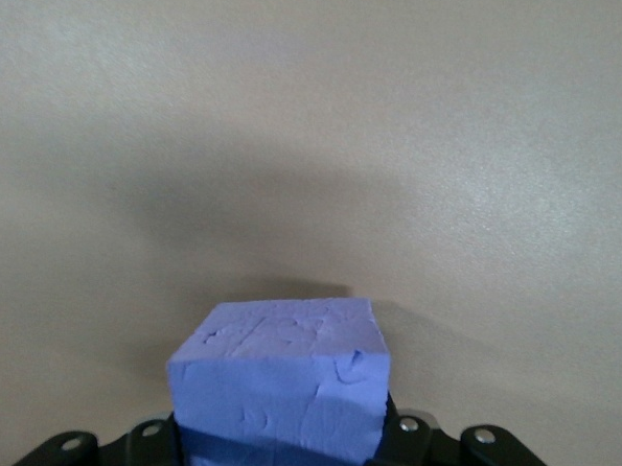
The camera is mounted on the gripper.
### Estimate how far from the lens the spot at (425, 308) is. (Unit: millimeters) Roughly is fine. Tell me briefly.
About 179 mm from the camera.

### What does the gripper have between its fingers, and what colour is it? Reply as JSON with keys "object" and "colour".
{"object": "block", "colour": "bluish purple"}

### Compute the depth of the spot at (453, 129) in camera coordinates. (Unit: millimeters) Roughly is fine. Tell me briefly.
169 mm from the camera.

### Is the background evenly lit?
No, there are soft shadows and brighter patches.

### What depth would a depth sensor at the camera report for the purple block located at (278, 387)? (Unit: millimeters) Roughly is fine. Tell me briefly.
Approximately 113 mm.

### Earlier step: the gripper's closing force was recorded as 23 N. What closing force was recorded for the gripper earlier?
The recorded closing force was 23 N.

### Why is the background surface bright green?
It isn't; it's greyish beige.

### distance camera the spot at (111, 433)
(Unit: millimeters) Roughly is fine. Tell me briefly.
It's roughly 204 mm from the lens.

